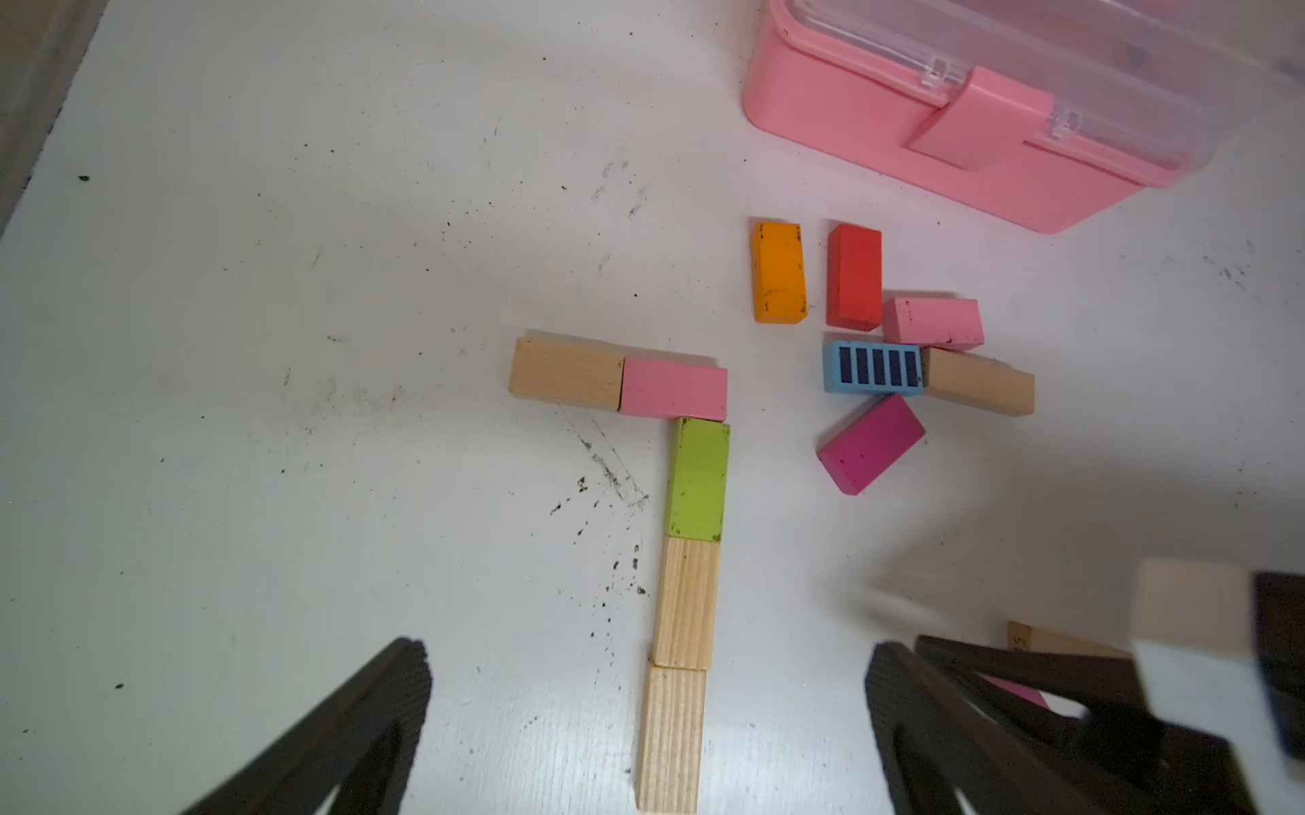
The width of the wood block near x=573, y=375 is 0.029 meters.
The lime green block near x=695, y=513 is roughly 0.030 meters across.
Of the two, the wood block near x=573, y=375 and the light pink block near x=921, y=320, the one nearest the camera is the wood block.
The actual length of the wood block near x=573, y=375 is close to 0.058 meters.
